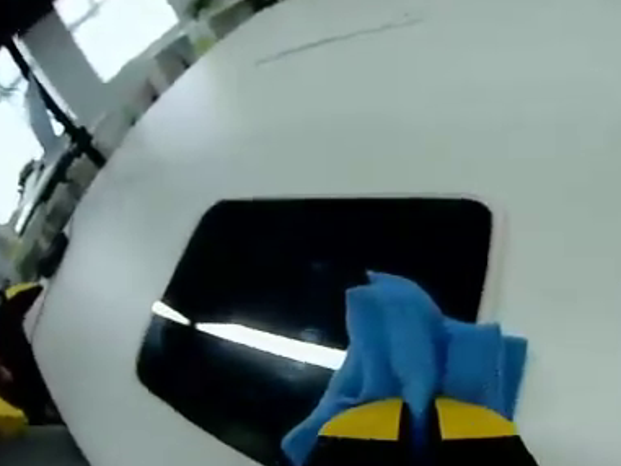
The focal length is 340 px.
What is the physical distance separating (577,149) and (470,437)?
176 mm

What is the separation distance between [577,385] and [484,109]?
0.190 meters

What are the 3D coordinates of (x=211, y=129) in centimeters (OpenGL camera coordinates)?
(-13.7, 13.4, -42.9)

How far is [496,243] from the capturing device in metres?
0.144

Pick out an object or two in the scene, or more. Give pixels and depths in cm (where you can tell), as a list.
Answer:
- cloth [416, 346]: 10.8 cm
- mirror [302, 297]

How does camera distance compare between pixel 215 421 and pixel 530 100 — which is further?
pixel 530 100

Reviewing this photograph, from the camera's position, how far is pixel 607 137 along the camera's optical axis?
145 millimetres

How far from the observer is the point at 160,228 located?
0.334 meters

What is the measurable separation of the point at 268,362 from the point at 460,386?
10.4 cm

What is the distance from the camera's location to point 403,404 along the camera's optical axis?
0.311 ft

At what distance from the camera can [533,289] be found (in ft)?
0.414

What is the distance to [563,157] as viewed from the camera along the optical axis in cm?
15.5

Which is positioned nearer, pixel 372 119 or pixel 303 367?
pixel 303 367

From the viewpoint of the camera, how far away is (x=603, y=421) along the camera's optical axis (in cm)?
7.9

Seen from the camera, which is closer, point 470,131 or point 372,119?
point 470,131

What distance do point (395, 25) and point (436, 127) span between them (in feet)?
0.868

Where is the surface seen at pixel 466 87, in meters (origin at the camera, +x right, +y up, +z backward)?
(0.117, 0.118, -0.234)

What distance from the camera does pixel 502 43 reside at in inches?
10.08
